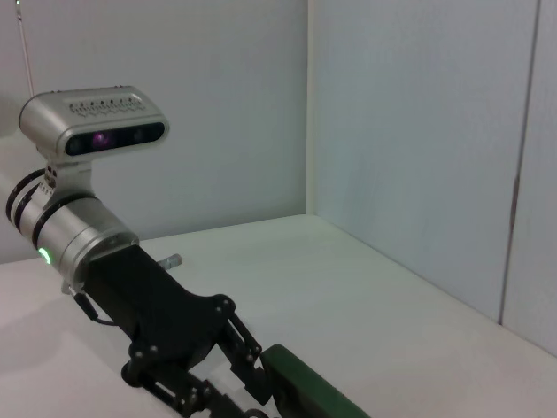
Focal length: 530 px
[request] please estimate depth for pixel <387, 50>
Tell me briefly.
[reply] About 63.3 centimetres from the camera.
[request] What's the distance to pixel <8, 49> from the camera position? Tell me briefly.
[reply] Close to 63.5 centimetres.
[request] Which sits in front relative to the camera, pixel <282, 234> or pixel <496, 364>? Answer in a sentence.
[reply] Pixel <496, 364> is in front.
